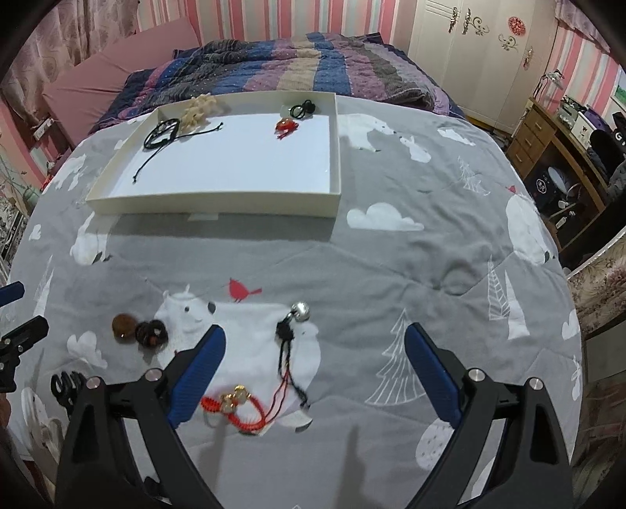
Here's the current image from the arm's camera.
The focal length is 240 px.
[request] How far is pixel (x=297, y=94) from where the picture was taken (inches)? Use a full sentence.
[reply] The picture puts pixel (x=297, y=94) at a depth of 12.5in.
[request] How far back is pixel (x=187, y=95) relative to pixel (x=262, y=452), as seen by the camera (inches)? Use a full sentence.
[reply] The difference in camera distance, pixel (x=187, y=95) minus pixel (x=262, y=452), is 28.9in.
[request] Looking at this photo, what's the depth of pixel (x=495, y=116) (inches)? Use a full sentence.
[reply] The distance between the camera and pixel (x=495, y=116) comes out to 67.1in.
